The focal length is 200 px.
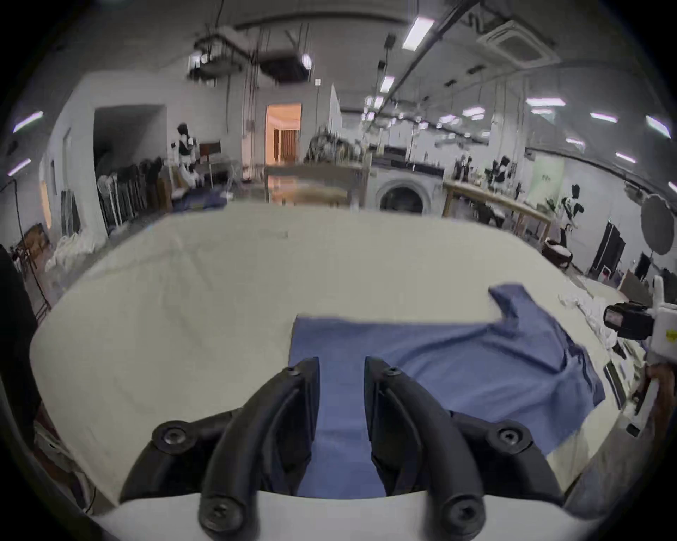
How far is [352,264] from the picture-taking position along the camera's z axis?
1.599 ft

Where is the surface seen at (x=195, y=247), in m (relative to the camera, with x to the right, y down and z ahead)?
(-0.409, -0.066, 0.479)

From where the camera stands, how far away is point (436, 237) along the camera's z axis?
0.713 metres

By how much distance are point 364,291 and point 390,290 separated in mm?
60

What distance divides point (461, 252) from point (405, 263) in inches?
11.28

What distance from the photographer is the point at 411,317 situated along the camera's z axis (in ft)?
1.149

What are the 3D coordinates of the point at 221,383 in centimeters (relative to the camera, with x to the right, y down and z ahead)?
(-15.6, 15.0, 21.0)

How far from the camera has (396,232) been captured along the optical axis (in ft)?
2.347

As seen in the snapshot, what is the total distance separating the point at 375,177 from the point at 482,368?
1376 millimetres

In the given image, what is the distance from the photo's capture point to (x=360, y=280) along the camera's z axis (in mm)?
434

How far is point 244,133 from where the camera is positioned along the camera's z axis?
178.08 inches

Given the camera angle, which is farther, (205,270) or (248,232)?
(248,232)

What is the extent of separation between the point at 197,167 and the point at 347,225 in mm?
5530

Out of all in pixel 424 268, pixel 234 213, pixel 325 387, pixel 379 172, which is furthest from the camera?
pixel 379 172

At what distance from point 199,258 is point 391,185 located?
4.397 ft

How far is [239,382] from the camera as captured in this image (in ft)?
0.715

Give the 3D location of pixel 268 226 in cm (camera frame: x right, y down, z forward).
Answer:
(-23.7, -15.1, 64.5)

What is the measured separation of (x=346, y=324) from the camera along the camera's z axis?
0.327 meters

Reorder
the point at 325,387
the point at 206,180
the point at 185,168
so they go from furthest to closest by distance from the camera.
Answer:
the point at 206,180
the point at 185,168
the point at 325,387

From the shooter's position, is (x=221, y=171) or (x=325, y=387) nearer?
(x=325, y=387)

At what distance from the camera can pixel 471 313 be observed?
0.364 metres

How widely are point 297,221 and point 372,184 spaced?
35.15 inches

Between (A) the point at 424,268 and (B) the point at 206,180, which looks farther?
(B) the point at 206,180
